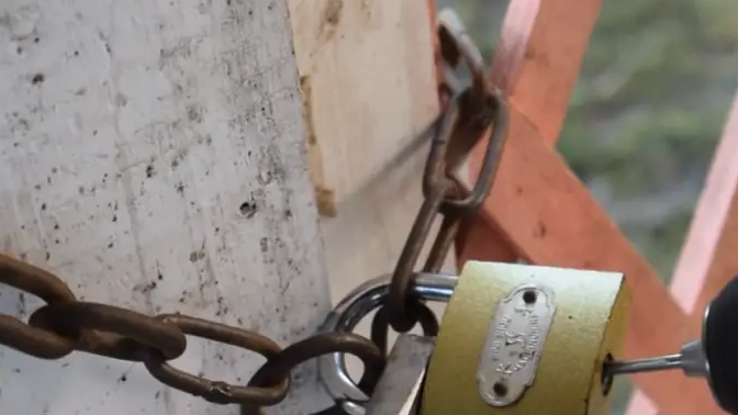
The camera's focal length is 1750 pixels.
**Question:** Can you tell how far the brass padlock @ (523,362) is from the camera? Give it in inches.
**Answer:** 16.8 inches

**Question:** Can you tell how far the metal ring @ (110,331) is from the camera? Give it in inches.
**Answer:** 14.9 inches

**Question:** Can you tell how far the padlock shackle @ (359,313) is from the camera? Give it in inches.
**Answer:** 18.0 inches

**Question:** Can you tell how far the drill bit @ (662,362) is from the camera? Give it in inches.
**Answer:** 17.0 inches

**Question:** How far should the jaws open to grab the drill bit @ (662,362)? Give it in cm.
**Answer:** 0.3 centimetres

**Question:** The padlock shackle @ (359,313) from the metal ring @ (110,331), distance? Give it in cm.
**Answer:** 9.2 centimetres

